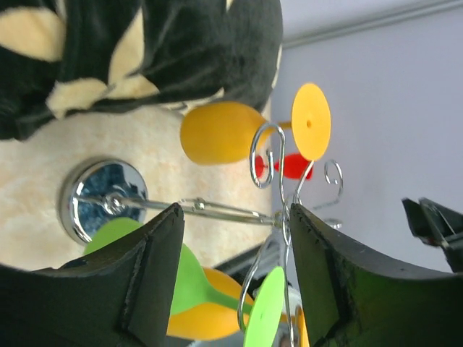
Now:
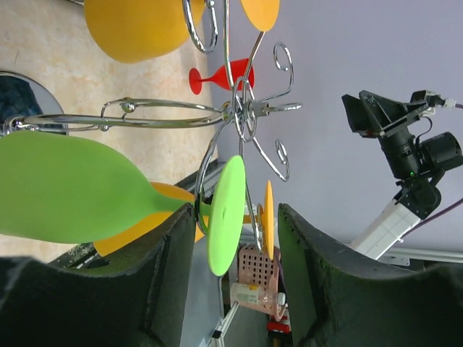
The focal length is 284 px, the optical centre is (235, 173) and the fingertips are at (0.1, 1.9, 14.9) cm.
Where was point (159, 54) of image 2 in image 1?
[230, 164]
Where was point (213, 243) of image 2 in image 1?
[249, 339]
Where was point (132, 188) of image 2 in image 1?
[191, 278]
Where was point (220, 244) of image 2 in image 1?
[255, 341]
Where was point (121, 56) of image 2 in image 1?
[199, 161]
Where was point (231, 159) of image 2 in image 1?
[273, 270]
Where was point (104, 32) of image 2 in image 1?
[192, 145]
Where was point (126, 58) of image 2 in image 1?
[203, 163]
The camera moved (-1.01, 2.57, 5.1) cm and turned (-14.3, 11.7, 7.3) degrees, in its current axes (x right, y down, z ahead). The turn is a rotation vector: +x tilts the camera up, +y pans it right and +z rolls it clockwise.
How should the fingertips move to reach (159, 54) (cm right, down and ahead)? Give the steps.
Match in image 1: (230, 164)
Lens distortion: small
With the camera's turn undone = (230, 164) rotated by (14.3, -11.7, -7.3) degrees = (163, 94)
Parallax in y = 94 - 54 = 40 px
Pixels from centre = 94 - 173 = -79 px
Depth = (focal length * move down - pixels from centre * move ahead) / parallax = (284 * 2.57 - (-79) * 5.1) / 40 = (729.88 - (-402.9)) / 40 = 1132.78 / 40 = 28.3 cm
Right of the camera ≈ -7.6 cm
Down from the camera ≈ -12.0 cm
From the fingertips = (right, down, depth) - fingertips = (-7.6, -12.0, 28.3) - (0.1, 1.9, 14.9) = (-7.7, -13.9, 13.4) cm
Would closing now pinch that exact spot? no
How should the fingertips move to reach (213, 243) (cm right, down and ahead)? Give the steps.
Match in image 1: (249, 339)
Lens distortion: too large to triangulate
Depth ≈ 15.4 cm
Right of the camera = (x - centre x) * depth / focal length = (213 - 235) * 15.4 / 284 = -1.2 cm
Down from the camera = (y - centre y) * depth / focal length = (243 - 173) * 15.4 / 284 = 3.8 cm
From the fingertips = (right, down, depth) - fingertips = (-1.2, 3.8, 15.4) - (0.1, 1.9, 14.9) = (-1.3, 1.9, 0.5) cm
Would closing now pinch that exact spot? maybe
